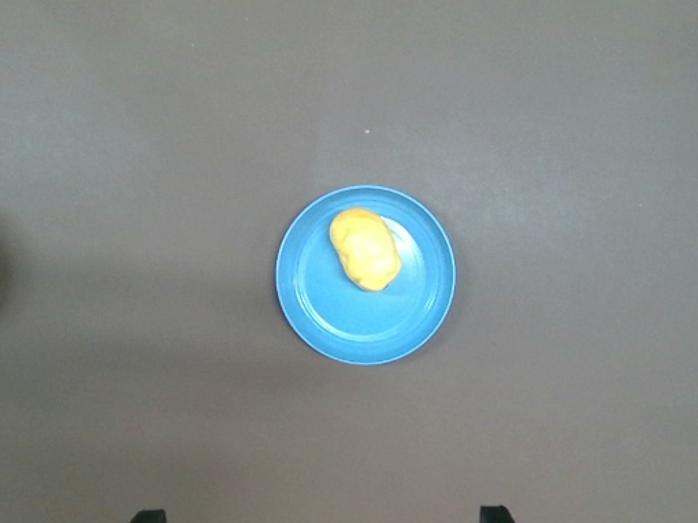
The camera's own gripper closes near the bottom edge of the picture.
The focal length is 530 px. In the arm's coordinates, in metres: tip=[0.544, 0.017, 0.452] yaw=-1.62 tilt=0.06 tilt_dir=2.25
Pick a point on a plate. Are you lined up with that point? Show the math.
Plate: at (382, 323)
Going straight down, the gripper lands at: (363, 315)
Gap right in the picture ≈ 0.021 m
Gap up in the picture ≈ -0.009 m
Picture right, in the arm's axes = (cos(yaw), sin(yaw)) = (cos(-1.62), sin(-1.62)) = (-0.049, -0.999)
Picture up, in the arm's axes = (-sin(yaw), cos(yaw)) = (0.999, -0.049)
Move = gap right × picture right + gap up × picture up = 0.021 × (-0.049, -0.999) + (-0.009) × (0.999, -0.049) = (-0.010, -0.021) m
Goal = tip + move = (0.544, 0.017) + (-0.010, -0.021) = (0.534, -0.004) m
Distance to move = √((-0.010)² + (-0.021)²) = 0.023 m
Lined up (within 0.02 m)? 0.023 ≥ 0.02, so no
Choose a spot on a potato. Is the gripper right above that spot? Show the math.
Potato: at (366, 248)
Going straight down, the gripper lands at: (363, 315)
Gap right in the picture ≈ 0.004 m
Gap up in the picture ≈ 0.077 m
Picture right, in the arm's axes = (cos(yaw), sin(yaw)) = (cos(-1.62), sin(-1.62)) = (-0.049, -0.999)
Picture up, in the arm's axes = (-sin(yaw), cos(yaw)) = (0.999, -0.049)
Move = gap right × picture right + gap up × picture up = 0.004 × (-0.049, -0.999) + 0.077 × (0.999, -0.049) = (0.077, -0.008) m
Goal = tip + move = (0.544, 0.017) + (0.077, -0.008) = (0.621, 0.009) m
Distance to move = √(0.077² + (-0.008)²) = 0.077 m
Lined up (within 0.02 m)? 0.077 ≥ 0.02, so no
